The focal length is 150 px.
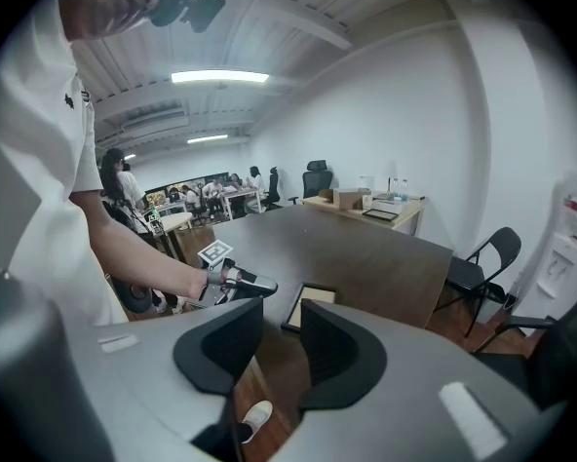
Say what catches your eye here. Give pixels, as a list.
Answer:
- white shoe (257,415)

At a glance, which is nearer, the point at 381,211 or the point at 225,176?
the point at 381,211

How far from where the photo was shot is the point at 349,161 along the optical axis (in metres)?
1.67

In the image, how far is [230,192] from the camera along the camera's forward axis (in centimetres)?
260.7

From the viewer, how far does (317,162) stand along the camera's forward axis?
1.98 metres

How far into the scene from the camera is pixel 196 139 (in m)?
3.01

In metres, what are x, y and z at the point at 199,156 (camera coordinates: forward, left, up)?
(3.559, 2.526, 2.134)

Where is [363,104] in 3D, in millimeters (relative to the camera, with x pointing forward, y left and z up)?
(1238, -826, 1391)

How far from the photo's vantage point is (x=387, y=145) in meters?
1.23

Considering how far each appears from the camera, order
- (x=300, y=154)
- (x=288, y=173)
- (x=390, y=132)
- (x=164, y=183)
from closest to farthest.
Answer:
(x=390, y=132) → (x=300, y=154) → (x=288, y=173) → (x=164, y=183)

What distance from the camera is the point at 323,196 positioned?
125.8 centimetres

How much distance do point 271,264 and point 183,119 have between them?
3333 mm

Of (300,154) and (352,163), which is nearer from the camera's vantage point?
(352,163)

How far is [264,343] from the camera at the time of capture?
9.69 inches

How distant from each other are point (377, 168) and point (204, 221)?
359.9 cm

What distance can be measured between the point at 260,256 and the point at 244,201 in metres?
2.81

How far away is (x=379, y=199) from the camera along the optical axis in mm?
951

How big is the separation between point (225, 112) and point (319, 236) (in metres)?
4.03
